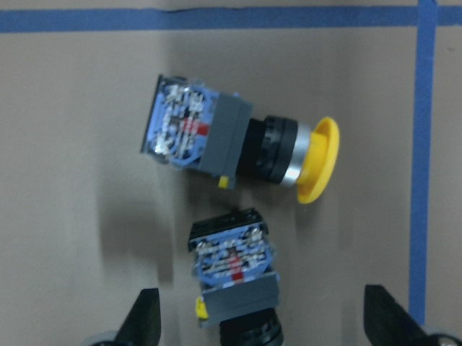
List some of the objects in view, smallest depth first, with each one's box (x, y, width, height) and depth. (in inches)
1. blue gray electrical switch: [141, 76, 198, 127]; 5.3 in
2. blue gray electrical switch: [188, 208, 94, 137]; 5.7 in

